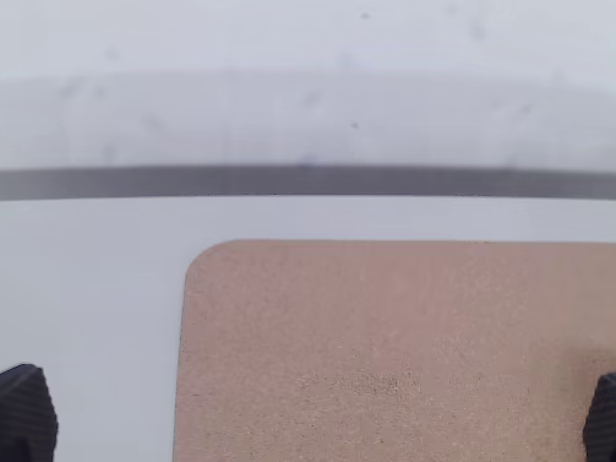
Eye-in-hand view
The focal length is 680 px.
What's the camera depth reading for the point at 113,92? Reply in plain English.
Close to 70.9 cm.
depth of the point at 22,348
Reply in plain English.
41.2 cm or so.
the point at 11,346 further from lens than the point at 172,221
Reply YES or NO.
NO
In terms of distance to the camera, which is greater: the point at 445,300 or the point at 199,140? Reply in plain English.
The point at 199,140, it's more distant.
